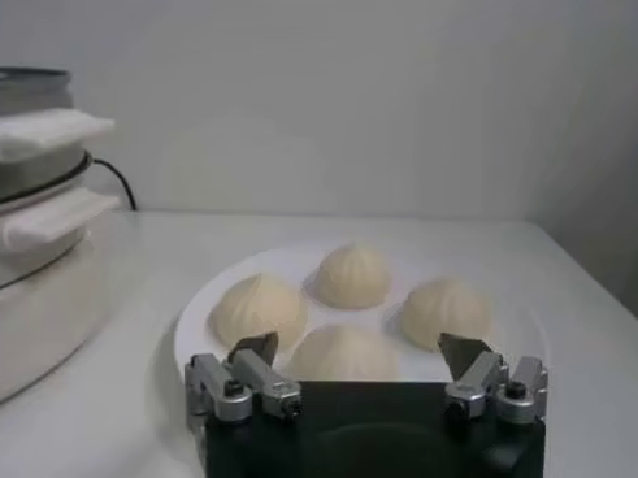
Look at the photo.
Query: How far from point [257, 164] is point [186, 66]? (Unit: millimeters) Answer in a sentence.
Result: A string stretched from point [186, 66] to point [257, 164] would measure 142 millimeters.
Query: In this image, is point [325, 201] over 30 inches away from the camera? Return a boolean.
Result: false
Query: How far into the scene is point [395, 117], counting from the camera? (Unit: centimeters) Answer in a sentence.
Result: Point [395, 117] has a depth from the camera of 53.1 centimeters.
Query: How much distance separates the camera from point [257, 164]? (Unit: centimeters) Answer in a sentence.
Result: From where the picture was taken, point [257, 164] is about 56.6 centimeters away.
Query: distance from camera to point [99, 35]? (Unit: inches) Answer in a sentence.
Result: From where the picture was taken, point [99, 35] is about 20.1 inches away.
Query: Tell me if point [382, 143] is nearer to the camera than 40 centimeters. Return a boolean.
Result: false
